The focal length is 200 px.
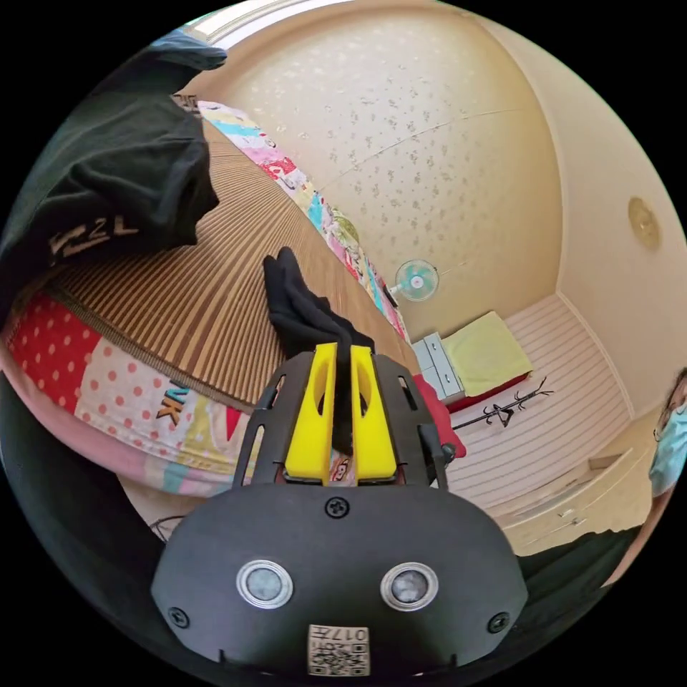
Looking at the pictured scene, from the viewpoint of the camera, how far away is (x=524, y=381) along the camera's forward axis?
2.444m

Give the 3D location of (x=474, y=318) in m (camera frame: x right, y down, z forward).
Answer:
(2.234, -0.545, 3.101)

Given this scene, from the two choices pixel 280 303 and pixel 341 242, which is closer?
pixel 280 303

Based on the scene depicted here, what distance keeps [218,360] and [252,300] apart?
17.0 cm

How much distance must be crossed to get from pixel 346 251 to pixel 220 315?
1431mm

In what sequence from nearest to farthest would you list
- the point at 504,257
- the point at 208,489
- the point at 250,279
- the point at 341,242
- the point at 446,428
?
1. the point at 208,489
2. the point at 250,279
3. the point at 446,428
4. the point at 341,242
5. the point at 504,257

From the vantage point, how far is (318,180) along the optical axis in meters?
1.526

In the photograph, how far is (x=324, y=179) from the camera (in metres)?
1.521

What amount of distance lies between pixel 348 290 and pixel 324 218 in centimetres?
81.8

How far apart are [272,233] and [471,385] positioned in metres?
3.165

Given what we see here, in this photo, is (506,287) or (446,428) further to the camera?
(506,287)

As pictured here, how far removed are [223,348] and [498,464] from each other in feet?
11.867

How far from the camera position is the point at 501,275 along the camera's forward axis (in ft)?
7.999

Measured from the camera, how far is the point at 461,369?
2878 mm

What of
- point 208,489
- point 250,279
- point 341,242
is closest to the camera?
point 208,489

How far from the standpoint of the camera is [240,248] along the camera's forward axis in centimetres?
40.8

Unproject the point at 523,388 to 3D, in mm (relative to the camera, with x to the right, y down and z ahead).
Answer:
(2790, 604, 2413)

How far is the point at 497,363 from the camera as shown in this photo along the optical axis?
2.594 metres

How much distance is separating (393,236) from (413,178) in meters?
0.692

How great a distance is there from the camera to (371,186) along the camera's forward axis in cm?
160.8

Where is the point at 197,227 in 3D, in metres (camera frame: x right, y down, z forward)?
(-0.310, -0.254, 0.302)

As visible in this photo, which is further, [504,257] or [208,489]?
[504,257]

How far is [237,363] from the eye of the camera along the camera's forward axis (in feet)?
0.994
